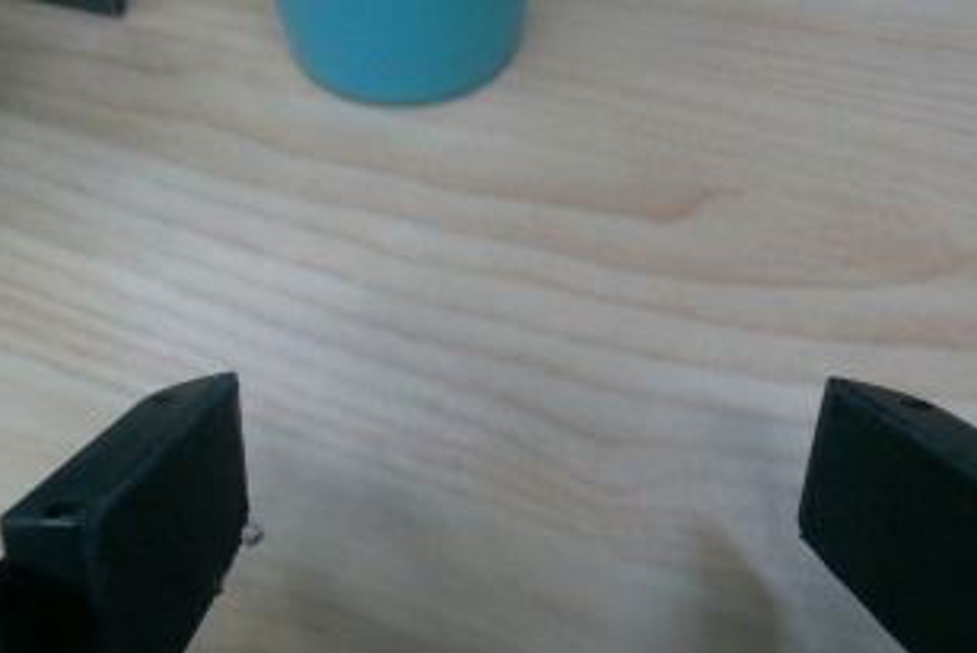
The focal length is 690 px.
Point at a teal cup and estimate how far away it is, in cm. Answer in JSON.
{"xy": [399, 39], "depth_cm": 14.7}
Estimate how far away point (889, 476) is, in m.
0.077
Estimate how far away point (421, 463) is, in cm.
11.8
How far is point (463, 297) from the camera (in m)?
0.135
